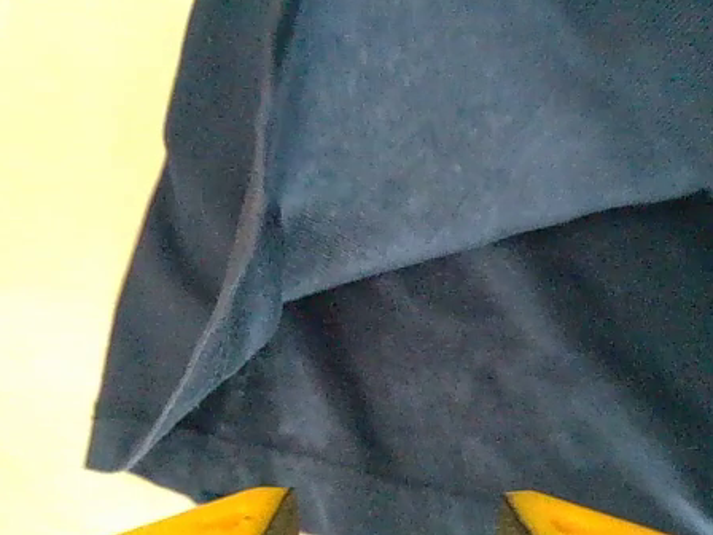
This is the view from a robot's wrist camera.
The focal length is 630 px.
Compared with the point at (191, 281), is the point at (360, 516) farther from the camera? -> No.
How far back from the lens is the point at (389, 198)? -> 19.4 cm.
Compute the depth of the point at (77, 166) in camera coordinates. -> 32.5 cm.
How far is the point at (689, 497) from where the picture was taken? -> 14.5 cm.
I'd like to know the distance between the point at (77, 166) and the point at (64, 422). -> 12.8 cm.
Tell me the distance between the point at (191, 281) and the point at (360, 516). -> 11.8 cm.
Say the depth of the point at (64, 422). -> 28.4 cm.
